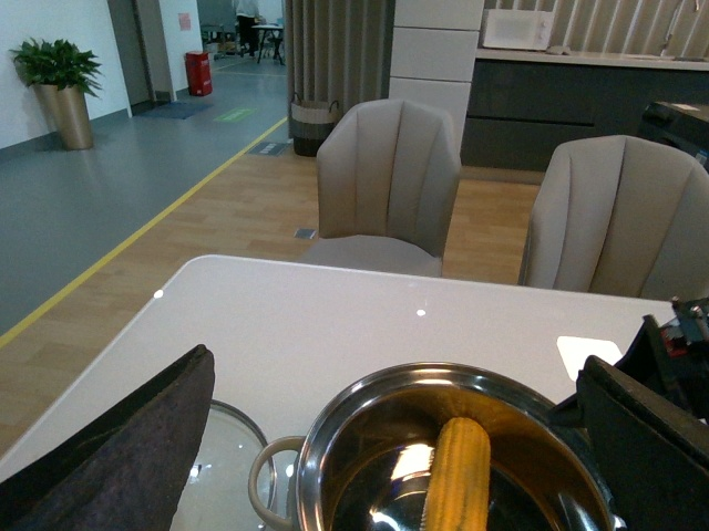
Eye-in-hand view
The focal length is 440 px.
1. the depth at the pot at [332, 444]? (Unit: cm) Just the number.
34.3
2. If you measured from the camera, would the spot at pixel [343, 480] or the spot at pixel [433, 259] be closer?
spot at pixel [343, 480]
3. How far is the spot at pixel [32, 320] away from the corn at [455, 476]? (Unit: cm) Just the number.
204.6
